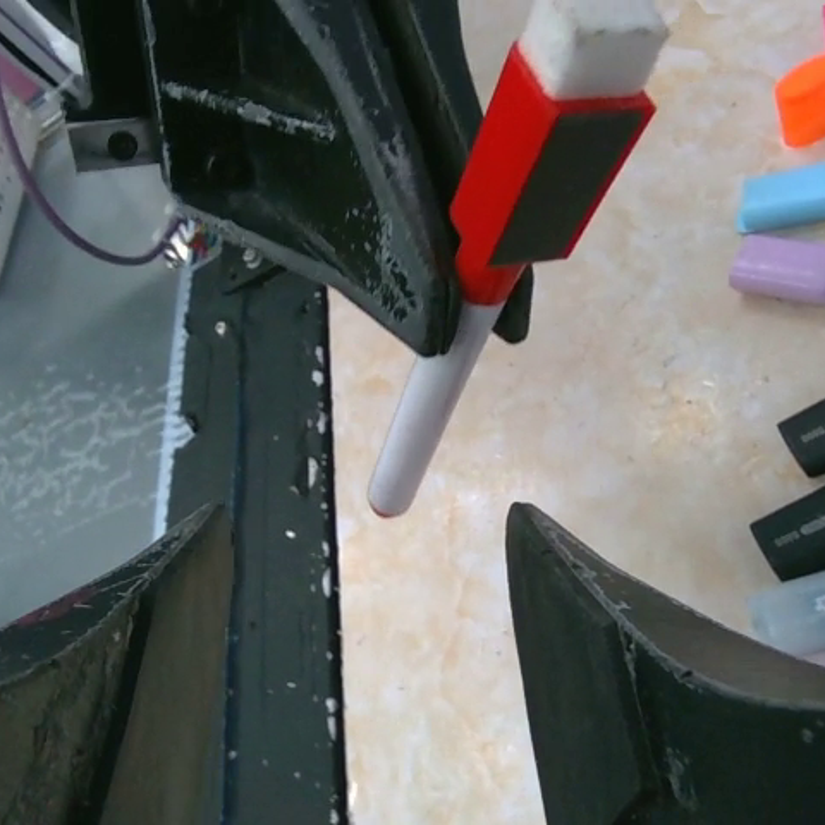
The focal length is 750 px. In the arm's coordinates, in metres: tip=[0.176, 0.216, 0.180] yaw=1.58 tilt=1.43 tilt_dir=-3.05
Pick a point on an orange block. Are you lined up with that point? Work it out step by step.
Orange block: at (806, 90)
Spot straight below the gripper: (617, 678)
Gap right in the image: about 0.125 m
Gap up in the image: about 0.215 m
Image right, in the arm's axes = (cos(yaw), sin(yaw)) = (cos(1.58), sin(1.58)) = (-0.009, 1.000)
Image up, in the arm's axes = (-sin(yaw), cos(yaw)) = (-1.000, -0.009)
Move = gap right * image right + gap up * image up = 0.125 * (-0.009, 1.000) + 0.215 * (-1.000, -0.009) = (-0.216, 0.123) m
New position = tip + move = (0.176, 0.216) + (-0.216, 0.123) = (-0.040, 0.339) m
Distance to move = sqrt((-0.216)^2 + 0.123^2) = 0.249 m
Lined up (within 0.02 m)? 0.249 >= 0.02, so no
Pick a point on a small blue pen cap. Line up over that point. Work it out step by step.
Small blue pen cap: at (798, 196)
Spot straight below the gripper: (617, 678)
Gap right in the image: about 0.109 m
Gap up in the image: about 0.172 m
Image right, in the arm's axes = (cos(yaw), sin(yaw)) = (cos(1.58), sin(1.58)) = (-0.009, 1.000)
Image up, in the arm's axes = (-sin(yaw), cos(yaw)) = (-1.000, -0.009)
Move = gap right * image right + gap up * image up = 0.109 * (-0.009, 1.000) + 0.172 * (-1.000, -0.009) = (-0.173, 0.107) m
New position = tip + move = (0.176, 0.216) + (-0.173, 0.107) = (0.003, 0.323) m
Distance to move = sqrt((-0.173)^2 + 0.107^2) = 0.203 m
Lined up before moving (within 0.02 m)? 0.203 >= 0.02, so no
